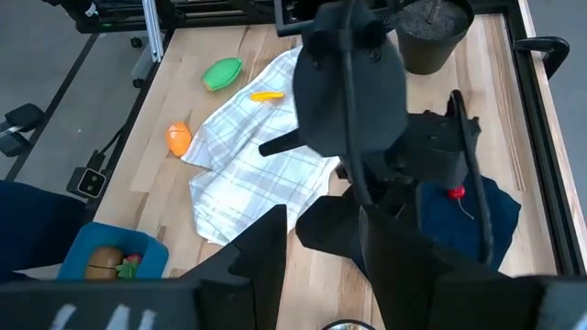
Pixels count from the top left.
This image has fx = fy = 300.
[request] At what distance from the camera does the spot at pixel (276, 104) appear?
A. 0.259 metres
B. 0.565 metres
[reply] B
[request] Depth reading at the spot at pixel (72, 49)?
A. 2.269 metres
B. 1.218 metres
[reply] A
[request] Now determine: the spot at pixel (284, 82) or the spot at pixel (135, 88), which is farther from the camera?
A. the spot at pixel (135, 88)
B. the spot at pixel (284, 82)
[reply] A
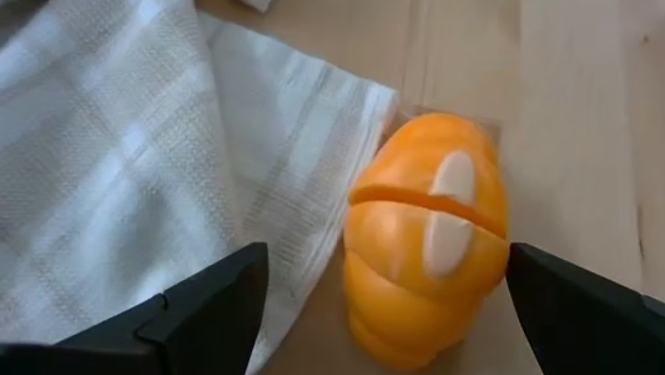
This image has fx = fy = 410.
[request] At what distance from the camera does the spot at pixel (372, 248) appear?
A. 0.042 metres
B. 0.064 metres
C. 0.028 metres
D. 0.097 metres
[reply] D
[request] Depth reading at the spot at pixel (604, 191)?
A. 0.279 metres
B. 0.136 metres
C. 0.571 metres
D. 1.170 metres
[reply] B
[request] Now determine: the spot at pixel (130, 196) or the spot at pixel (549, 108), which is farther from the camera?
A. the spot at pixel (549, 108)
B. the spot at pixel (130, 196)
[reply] A
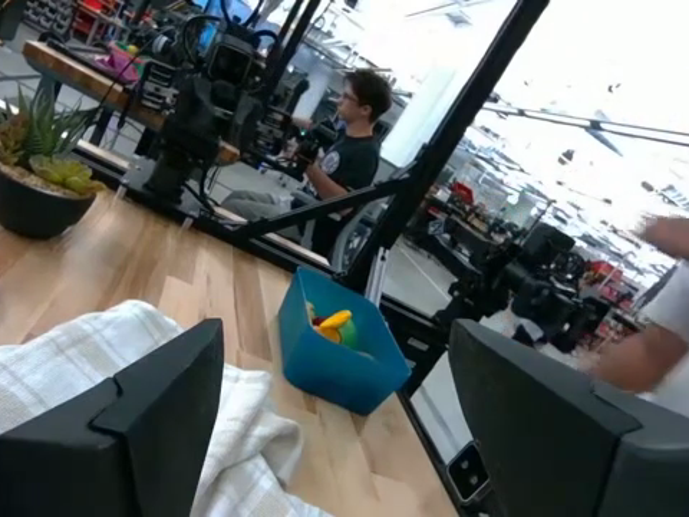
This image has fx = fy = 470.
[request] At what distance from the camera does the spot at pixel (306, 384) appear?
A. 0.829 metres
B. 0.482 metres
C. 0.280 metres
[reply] B
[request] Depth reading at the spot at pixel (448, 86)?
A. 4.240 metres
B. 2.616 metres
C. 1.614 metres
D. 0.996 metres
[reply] A
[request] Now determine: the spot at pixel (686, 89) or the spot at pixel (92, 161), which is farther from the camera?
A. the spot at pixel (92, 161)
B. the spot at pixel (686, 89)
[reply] B
